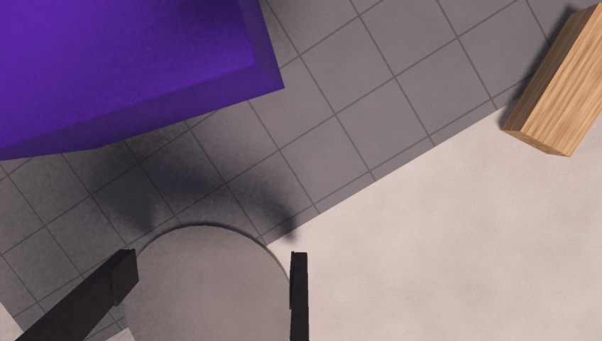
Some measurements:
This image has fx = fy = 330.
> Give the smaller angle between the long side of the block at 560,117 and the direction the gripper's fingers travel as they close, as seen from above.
Roughly 64 degrees
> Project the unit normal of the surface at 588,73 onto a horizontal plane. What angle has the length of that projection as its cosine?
Roughly 90 degrees
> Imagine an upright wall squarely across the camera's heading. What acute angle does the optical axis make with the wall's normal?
Roughly 81 degrees
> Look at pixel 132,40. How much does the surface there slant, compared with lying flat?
Roughly 0 degrees
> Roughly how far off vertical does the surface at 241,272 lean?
Roughly 90 degrees
